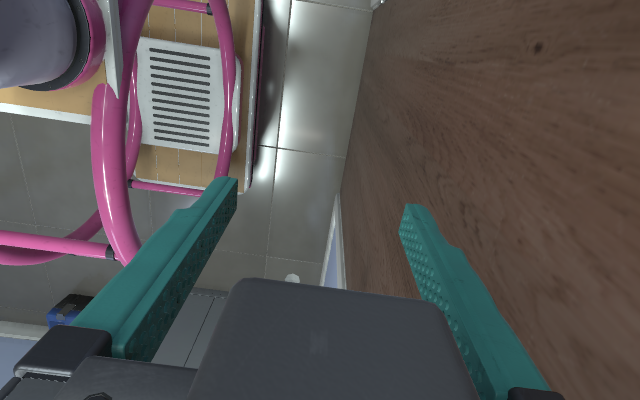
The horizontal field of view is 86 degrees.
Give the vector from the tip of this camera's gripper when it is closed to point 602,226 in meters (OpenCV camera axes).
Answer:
(0.147, 0.011, 0.010)

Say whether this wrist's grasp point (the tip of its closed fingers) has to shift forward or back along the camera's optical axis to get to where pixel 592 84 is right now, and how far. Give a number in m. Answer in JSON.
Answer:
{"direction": "forward", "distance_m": 0.030}

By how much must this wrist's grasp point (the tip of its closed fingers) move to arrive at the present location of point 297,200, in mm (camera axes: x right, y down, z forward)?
(-111, 0, 1524)

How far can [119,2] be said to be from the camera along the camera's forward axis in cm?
53.4

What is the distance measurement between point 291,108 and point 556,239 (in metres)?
1.393

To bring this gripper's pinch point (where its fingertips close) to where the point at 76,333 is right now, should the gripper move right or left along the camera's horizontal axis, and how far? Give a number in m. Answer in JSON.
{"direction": "left", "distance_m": 0.050}

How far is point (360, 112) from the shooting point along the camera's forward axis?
128.0cm

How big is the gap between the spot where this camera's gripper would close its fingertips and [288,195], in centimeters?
152.2

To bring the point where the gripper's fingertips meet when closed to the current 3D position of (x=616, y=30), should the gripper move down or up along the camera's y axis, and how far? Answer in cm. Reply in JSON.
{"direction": "up", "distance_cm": 9.5}

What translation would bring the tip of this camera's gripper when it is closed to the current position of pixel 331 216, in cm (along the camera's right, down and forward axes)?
(5.8, 8.0, 155.7)

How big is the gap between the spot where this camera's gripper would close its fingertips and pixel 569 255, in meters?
0.149

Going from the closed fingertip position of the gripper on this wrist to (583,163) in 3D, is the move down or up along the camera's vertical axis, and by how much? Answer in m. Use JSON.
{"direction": "up", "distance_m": 0.024}

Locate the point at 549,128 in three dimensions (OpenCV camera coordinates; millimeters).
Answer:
(153, -48, 230)

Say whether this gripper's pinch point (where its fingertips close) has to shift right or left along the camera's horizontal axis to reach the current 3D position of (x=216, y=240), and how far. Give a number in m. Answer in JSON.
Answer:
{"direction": "left", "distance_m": 0.042}

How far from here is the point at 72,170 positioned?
1.653 meters

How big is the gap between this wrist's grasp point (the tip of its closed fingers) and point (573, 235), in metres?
0.149

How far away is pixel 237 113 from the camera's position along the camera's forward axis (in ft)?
4.124

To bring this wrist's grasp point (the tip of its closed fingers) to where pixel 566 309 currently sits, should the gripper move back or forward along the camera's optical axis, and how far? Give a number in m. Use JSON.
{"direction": "forward", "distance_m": 0.026}

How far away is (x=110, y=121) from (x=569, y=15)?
1.867ft

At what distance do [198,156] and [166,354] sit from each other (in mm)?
881
